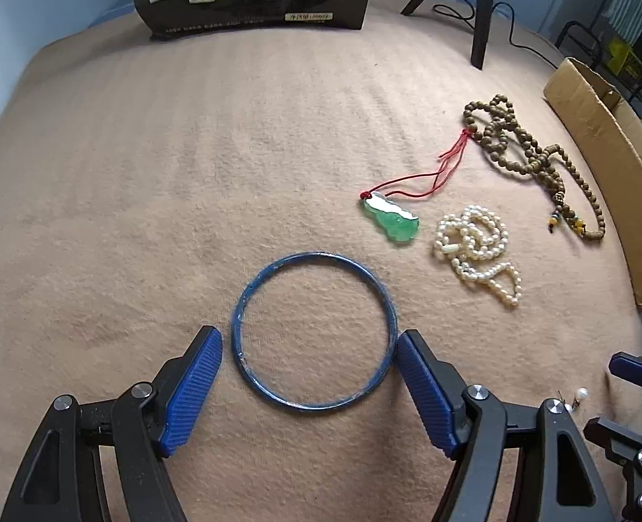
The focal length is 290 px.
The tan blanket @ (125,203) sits 13.6 centimetres from the camera.
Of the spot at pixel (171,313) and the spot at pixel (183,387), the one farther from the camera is the spot at pixel (171,313).
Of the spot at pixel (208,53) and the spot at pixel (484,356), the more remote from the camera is the spot at pixel (208,53).
